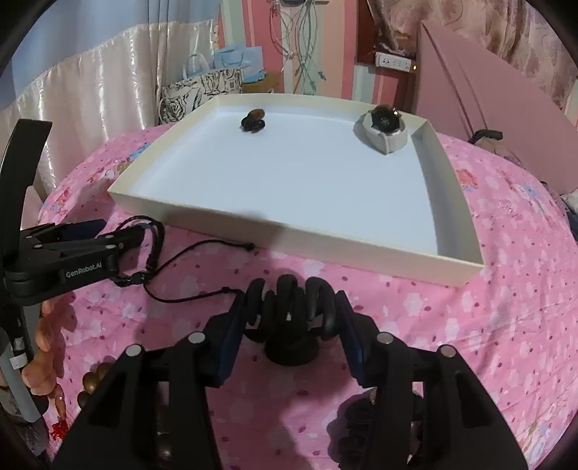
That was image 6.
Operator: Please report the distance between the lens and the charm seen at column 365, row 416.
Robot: around 8.3 cm
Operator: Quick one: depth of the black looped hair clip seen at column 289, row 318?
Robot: around 9.6 cm
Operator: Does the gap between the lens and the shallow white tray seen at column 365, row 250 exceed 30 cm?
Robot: no
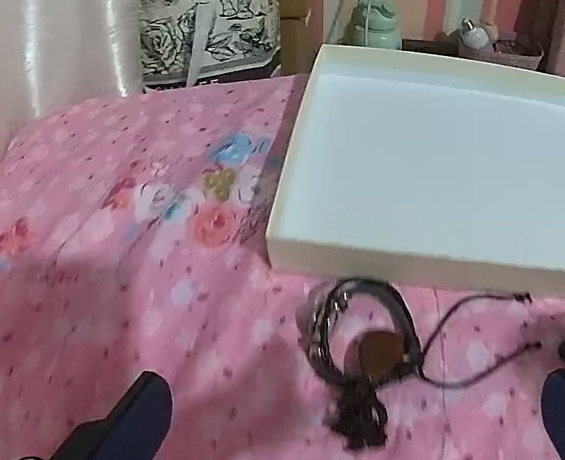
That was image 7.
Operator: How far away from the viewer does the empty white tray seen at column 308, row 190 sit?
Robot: around 32.9 cm
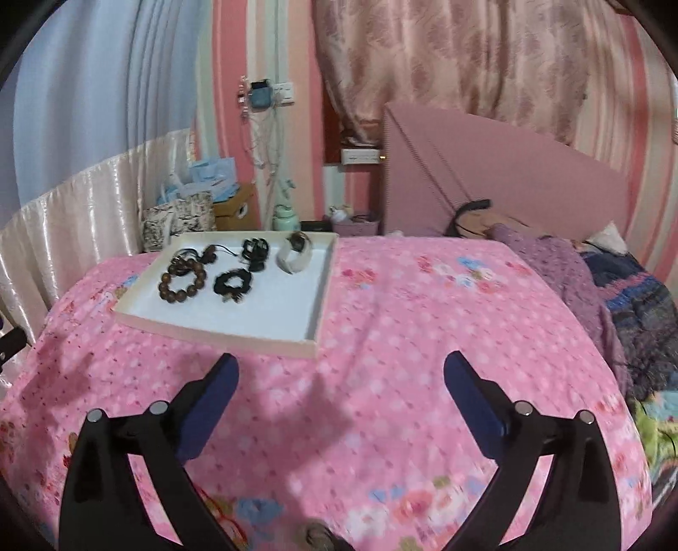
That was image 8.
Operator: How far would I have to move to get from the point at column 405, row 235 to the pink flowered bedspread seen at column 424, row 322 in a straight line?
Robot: around 76.1 cm
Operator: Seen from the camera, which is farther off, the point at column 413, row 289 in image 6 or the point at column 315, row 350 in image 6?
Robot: the point at column 413, row 289 in image 6
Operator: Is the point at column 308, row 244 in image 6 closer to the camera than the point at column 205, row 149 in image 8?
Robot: yes
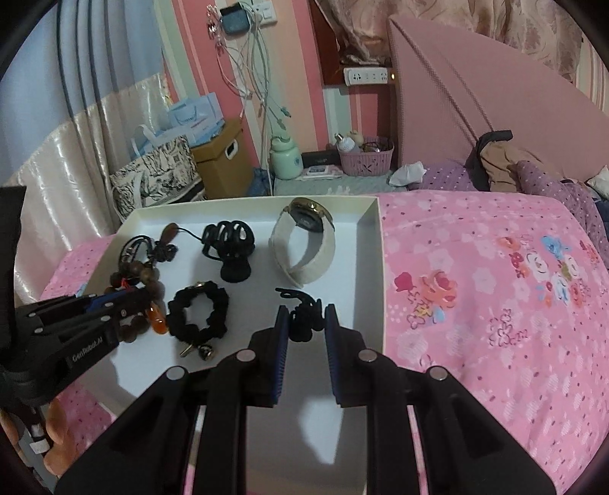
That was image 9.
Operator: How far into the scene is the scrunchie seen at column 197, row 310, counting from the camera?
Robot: around 19.5 cm
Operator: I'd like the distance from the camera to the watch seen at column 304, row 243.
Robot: around 22.4 cm
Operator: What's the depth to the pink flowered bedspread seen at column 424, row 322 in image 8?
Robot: around 31.7 cm
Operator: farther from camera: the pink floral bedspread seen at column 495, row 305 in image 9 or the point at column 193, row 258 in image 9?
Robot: the point at column 193, row 258 in image 9
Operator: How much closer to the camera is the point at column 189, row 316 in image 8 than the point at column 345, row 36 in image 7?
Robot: 68.5 cm
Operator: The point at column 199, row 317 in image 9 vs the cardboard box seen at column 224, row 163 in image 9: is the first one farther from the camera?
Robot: no
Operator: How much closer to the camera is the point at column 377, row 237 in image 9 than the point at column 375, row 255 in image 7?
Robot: 7.0 cm
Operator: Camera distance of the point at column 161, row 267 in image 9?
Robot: around 23.6 cm
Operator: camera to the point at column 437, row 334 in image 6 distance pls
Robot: around 11.4 cm
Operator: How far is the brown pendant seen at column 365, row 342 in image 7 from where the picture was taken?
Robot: around 24.5 cm
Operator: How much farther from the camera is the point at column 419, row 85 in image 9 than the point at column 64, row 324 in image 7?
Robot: 25.8 cm
